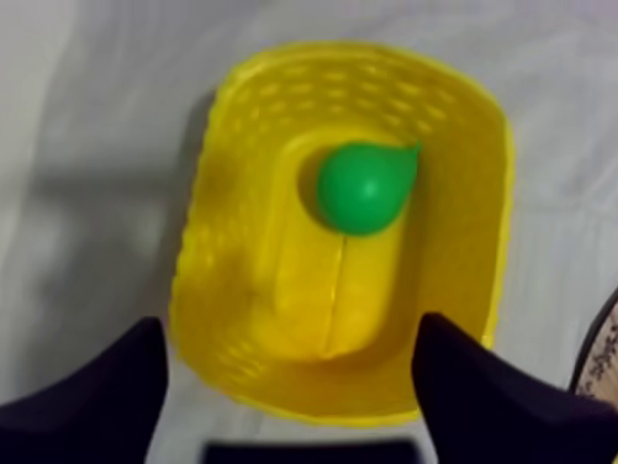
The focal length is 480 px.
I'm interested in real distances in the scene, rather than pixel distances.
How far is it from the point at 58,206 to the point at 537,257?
432 millimetres

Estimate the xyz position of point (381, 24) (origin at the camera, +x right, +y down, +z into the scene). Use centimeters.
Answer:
(7.1, -19.7, 42.0)

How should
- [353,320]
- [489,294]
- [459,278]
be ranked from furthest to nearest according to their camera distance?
[353,320]
[459,278]
[489,294]

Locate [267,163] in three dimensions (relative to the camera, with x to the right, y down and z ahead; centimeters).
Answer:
(-3.4, -5.6, 38.5)

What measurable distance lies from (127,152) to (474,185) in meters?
0.293

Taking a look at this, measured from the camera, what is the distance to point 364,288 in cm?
37.9

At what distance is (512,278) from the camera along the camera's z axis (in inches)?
14.95

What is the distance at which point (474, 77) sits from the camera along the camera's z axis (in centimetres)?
41.0

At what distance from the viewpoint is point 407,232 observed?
0.386 meters

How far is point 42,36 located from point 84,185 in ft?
0.524

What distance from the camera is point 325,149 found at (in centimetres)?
39.8

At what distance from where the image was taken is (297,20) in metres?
0.423

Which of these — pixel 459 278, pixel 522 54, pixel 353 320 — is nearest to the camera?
pixel 459 278

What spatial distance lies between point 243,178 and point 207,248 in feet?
0.227

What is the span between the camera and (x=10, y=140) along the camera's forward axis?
37.3 cm

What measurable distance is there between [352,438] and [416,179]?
0.718 feet

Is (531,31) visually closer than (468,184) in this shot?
No

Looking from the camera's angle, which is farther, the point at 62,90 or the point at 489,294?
the point at 62,90

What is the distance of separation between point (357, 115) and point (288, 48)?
4.04 inches

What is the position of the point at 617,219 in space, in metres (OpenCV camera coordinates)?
(0.294, -0.013, 0.385)

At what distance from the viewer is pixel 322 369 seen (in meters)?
0.360

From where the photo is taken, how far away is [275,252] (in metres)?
0.385

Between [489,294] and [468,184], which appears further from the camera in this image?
[468,184]
